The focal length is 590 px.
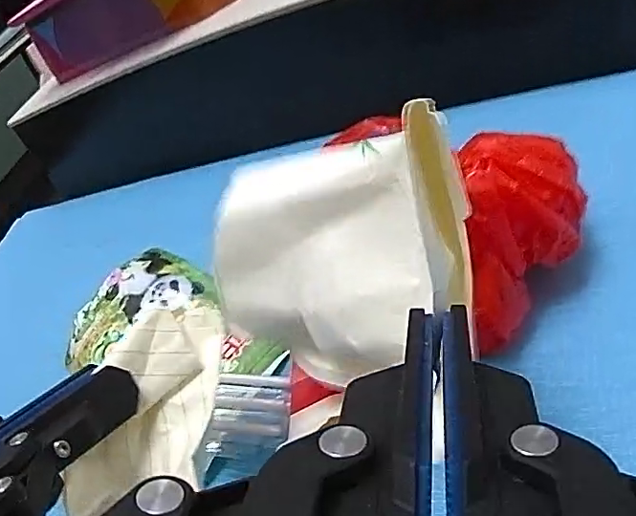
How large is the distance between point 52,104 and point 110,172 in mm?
87

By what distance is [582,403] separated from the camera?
0.642ft

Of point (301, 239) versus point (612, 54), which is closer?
point (301, 239)

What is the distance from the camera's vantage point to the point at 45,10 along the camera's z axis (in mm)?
461

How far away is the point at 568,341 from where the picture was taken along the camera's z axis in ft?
0.707

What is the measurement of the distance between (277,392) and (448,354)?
0.537ft

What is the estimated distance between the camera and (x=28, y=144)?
21.95 inches

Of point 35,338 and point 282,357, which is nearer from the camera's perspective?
point 282,357

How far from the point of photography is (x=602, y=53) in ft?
1.013

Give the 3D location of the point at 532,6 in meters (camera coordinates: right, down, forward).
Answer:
(0.122, -0.147, 0.303)

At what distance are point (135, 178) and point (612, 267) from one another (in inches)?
16.97

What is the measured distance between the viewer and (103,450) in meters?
0.182

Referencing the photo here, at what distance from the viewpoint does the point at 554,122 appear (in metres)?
0.306

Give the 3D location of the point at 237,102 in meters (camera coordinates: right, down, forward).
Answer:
(-0.062, -0.114, 0.426)

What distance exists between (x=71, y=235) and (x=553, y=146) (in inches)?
17.02

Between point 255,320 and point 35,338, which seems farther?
point 35,338

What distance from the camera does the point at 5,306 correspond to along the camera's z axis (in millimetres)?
479

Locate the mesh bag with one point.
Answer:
[522,219]
